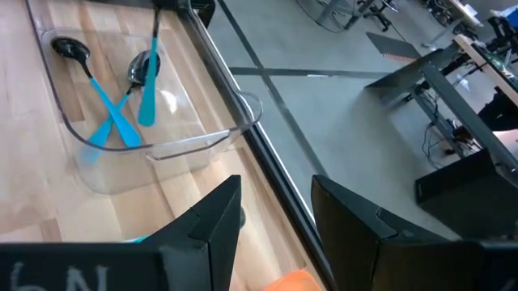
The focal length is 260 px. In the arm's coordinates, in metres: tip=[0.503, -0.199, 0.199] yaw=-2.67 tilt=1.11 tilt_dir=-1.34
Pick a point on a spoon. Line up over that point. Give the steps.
Spoon: at (67, 45)
Spot straight below the gripper: (176, 281)
Error right in the picture ≈ -0.180 m
Error up in the picture ≈ 0.223 m
Picture right, in the arm's axes = (cos(yaw), sin(yaw)) = (cos(-2.67), sin(-2.67)) = (-0.891, -0.454)
Picture up, in the arm's axes = (-sin(yaw), cos(yaw)) = (0.454, -0.891)
Move = error right × picture right + error up × picture up = -0.180 × (-0.891, -0.454) + 0.223 × (0.454, -0.891) = (0.262, -0.117) m
Goal = tip + move = (0.503, -0.199) + (0.262, -0.117) = (0.765, -0.316) m
Length of the move = √(0.262² + (-0.117)²) = 0.287 m
Lined up before moving (within 0.02 m)? 0.287 ≥ 0.02, so no
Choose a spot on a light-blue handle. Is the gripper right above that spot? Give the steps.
Light-blue handle: at (148, 105)
Spot straight below the gripper: (176, 281)
Error right in the picture ≈ -0.076 m
Error up in the picture ≈ 0.184 m
Picture right, in the arm's axes = (cos(yaw), sin(yaw)) = (cos(-2.67), sin(-2.67)) = (-0.891, -0.454)
Picture up, in the arm's axes = (-sin(yaw), cos(yaw)) = (0.454, -0.891)
Move = error right × picture right + error up × picture up = -0.076 × (-0.891, -0.454) + 0.184 × (0.454, -0.891) = (0.151, -0.129) m
Goal = tip + move = (0.503, -0.199) + (0.151, -0.129) = (0.654, -0.328) m
Length of the move = √(0.151² + (-0.129)²) = 0.199 m
Lined up (within 0.02 m)? 0.199 ≥ 0.02, so no
